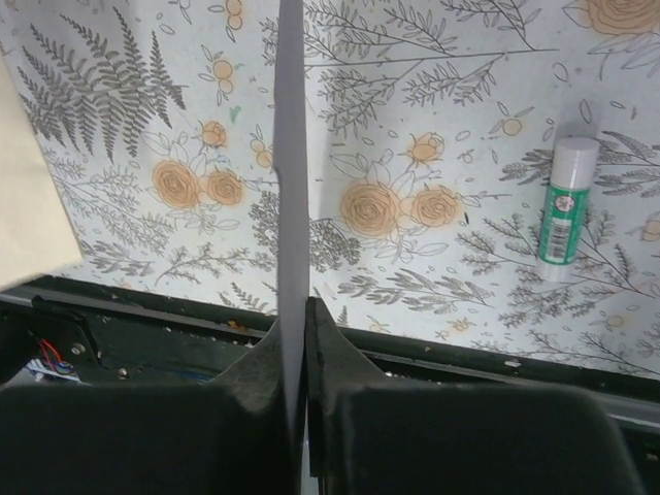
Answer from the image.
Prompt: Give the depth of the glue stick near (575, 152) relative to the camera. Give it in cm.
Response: 22.2 centimetres.

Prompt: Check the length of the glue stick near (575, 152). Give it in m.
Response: 0.083 metres.

